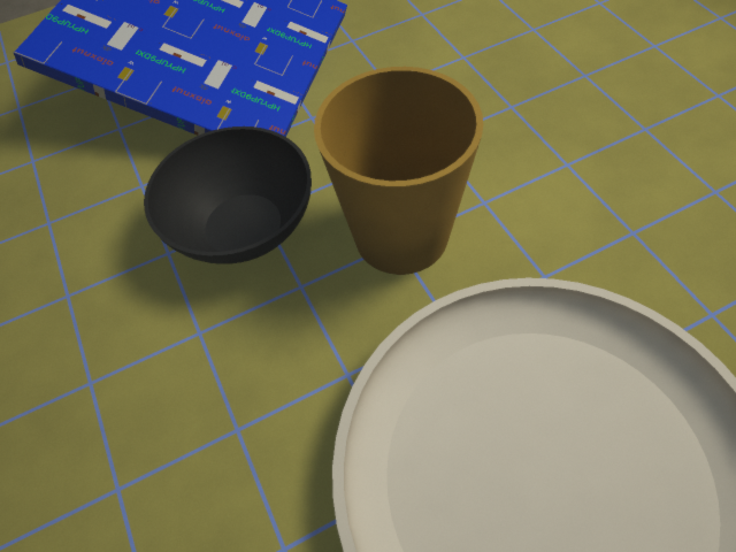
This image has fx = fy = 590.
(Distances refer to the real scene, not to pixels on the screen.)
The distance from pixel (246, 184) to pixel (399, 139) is 100mm.
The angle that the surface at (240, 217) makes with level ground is 0 degrees.
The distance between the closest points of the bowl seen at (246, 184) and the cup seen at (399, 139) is 16mm.
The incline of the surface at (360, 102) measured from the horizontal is 82 degrees.
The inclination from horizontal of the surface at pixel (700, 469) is 0 degrees.
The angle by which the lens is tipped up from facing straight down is 33 degrees.
